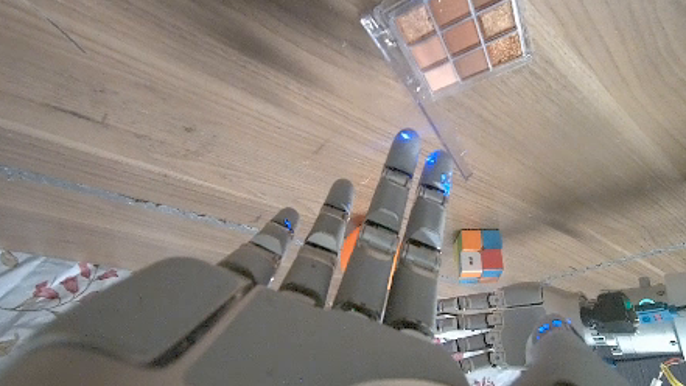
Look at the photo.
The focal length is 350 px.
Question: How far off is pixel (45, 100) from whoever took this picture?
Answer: 27.2 centimetres

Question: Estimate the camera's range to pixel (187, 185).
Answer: 36.1 centimetres

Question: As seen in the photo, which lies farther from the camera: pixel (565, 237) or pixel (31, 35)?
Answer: pixel (565, 237)

